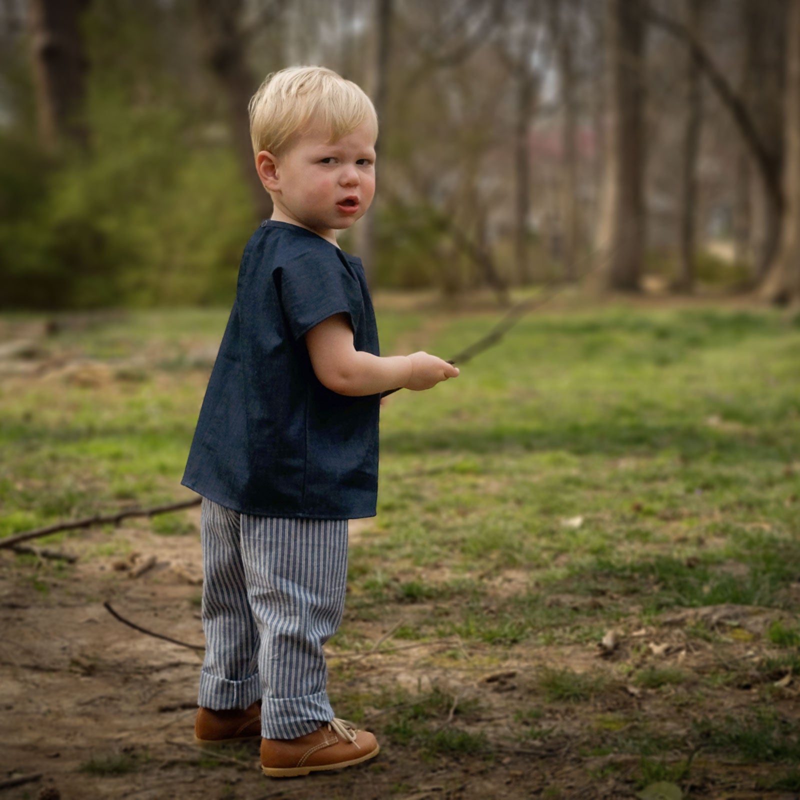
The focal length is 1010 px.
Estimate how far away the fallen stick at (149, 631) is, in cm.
298.2
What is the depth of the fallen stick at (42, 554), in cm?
364.8
